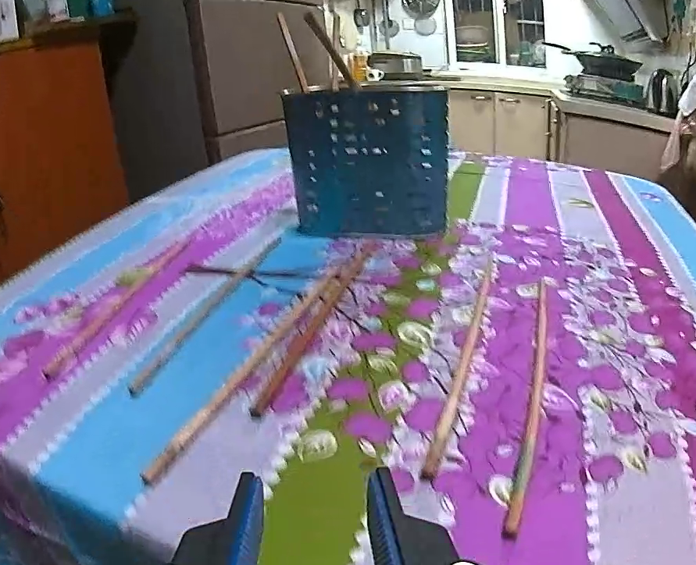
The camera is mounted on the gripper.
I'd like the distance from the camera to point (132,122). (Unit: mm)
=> 1140
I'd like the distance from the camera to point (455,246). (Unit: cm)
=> 42.7
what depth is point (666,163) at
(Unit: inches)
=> 54.3
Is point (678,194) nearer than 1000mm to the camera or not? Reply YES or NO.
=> NO
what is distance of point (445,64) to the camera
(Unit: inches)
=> 132.9
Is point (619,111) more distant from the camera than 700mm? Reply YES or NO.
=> YES
